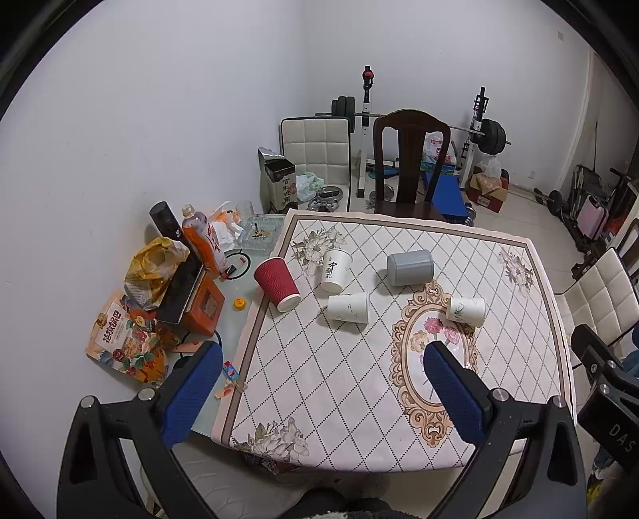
The surface at [528, 218]: more than 80cm from the lens or not? Yes.
which is deeper the surface at [464, 330] or the surface at [249, 274] The surface at [249, 274].
Does the camera see the surface at [479, 296] at a greater distance than the surface at [355, 84]? No.
i need the depth for the surface at [281, 60] ~105.2cm.
Given 120cm, is the surface at [247, 114] nearer the camera than that? Yes.
What is the direct line distance between the surface at [355, 84] and the surface at [249, 274]? ~202.9cm.
